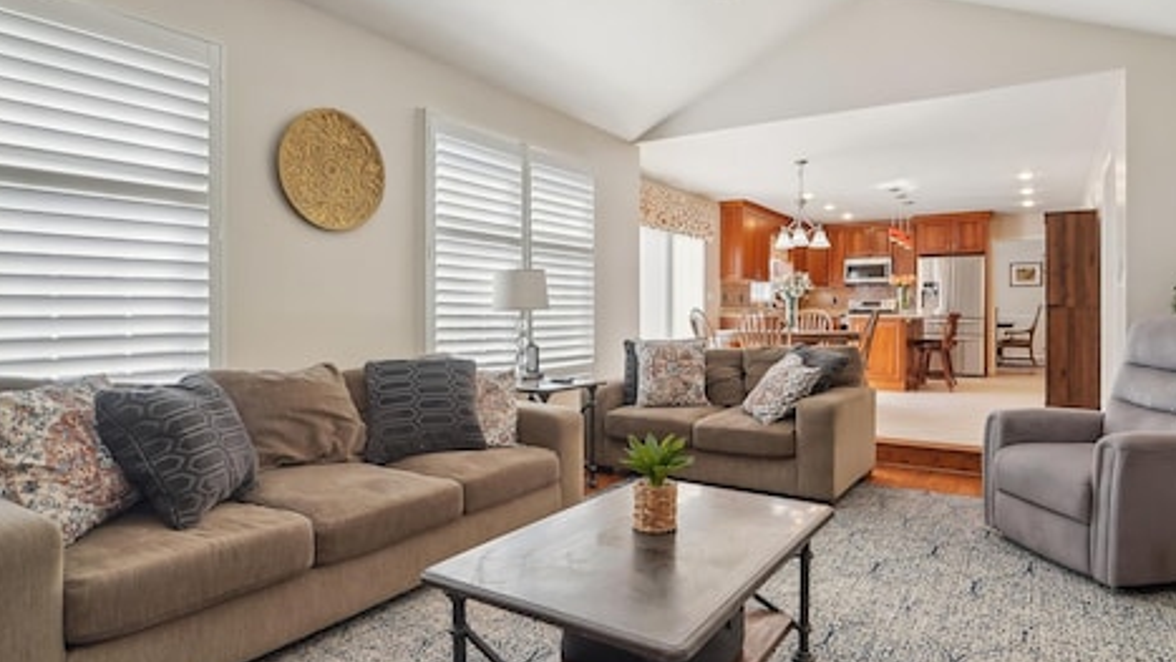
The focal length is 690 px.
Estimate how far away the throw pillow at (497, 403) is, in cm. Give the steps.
Edges: (497, 370), (497, 447)
Actual size: about 37.2 cm
Apparent size = 447 - 370 = 77 px
Distance from the camera = focal length * actual size / apparent size = 690 * 37.2 / 77 = 333.4 cm
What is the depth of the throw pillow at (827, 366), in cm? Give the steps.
Edges: (794, 353), (853, 353)
Actual size: about 36.3 cm
Apparent size = 853 - 794 = 59 px
Distance from the camera = focal length * actual size / apparent size = 690 * 36.3 / 59 = 424.5 cm
